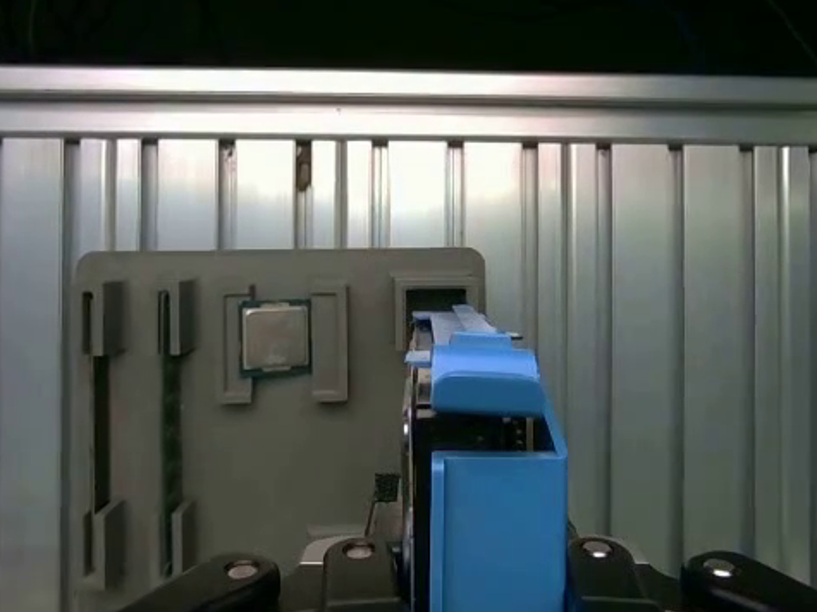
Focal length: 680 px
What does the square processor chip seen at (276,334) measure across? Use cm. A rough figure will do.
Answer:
3 centimeters
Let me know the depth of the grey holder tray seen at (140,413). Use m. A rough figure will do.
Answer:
0.34 meters
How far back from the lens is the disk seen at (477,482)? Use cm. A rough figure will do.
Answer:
10 centimeters
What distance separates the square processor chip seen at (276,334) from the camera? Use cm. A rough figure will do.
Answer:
34 centimeters
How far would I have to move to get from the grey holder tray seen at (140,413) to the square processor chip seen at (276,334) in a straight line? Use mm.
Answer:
81 millimeters
